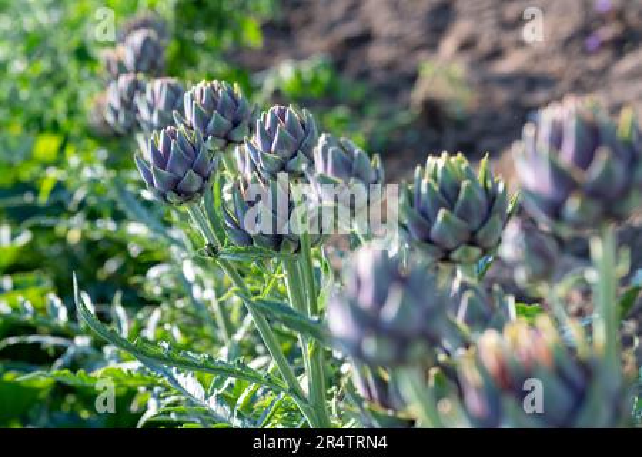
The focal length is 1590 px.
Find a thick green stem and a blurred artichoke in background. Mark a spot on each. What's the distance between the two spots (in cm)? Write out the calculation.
Thick green stem: pixel (256, 317), depth ~ 135.6 cm
Blurred artichoke in background: pixel (539, 374), depth ~ 91.8 cm
Gap across the image ~ 18.2 cm
Depth gap = 135.6 - 91.8 = 43.8 cm
Distance = sqrt(gap across the image**2 + depth gap**2) = sqrt(18.2**2 + 43.8**2) = 47.4 cm
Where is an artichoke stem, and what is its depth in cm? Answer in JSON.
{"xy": [607, 296], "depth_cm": 92.7}
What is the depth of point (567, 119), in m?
0.934
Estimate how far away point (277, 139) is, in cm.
132.0
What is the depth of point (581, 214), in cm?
93.8
